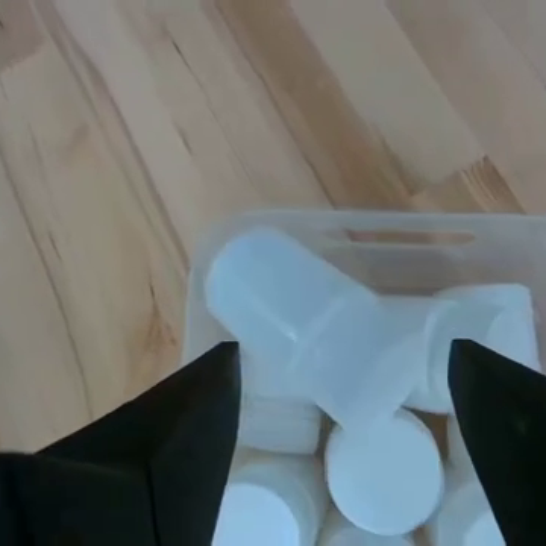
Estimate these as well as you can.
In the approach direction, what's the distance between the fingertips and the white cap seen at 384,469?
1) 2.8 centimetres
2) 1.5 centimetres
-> 1) 2.8 centimetres
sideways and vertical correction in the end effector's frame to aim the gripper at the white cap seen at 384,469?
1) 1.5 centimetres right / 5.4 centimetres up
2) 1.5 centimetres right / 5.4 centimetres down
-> 2) 1.5 centimetres right / 5.4 centimetres down
